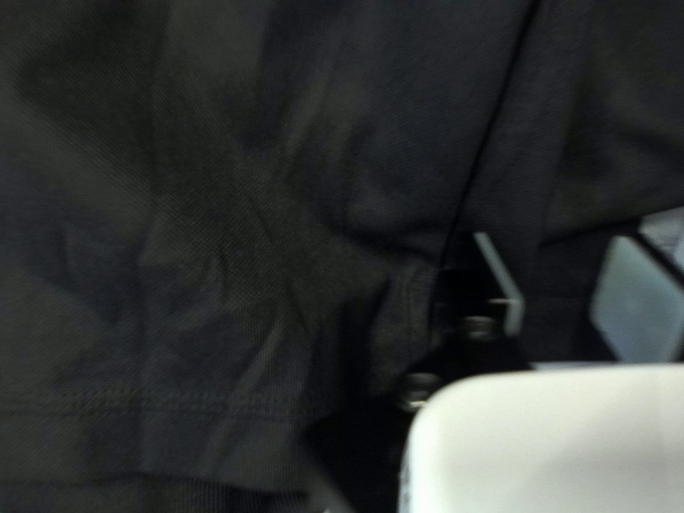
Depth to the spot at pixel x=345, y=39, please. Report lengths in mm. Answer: Roughly 143 mm
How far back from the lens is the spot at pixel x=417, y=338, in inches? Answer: Roughly 6.7 in
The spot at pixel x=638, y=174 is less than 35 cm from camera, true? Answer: Yes
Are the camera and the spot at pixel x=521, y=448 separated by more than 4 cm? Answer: Yes
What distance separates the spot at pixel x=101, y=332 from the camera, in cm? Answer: Roughly 12.9 cm
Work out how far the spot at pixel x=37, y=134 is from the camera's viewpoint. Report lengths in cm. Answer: Roughly 11.7 cm
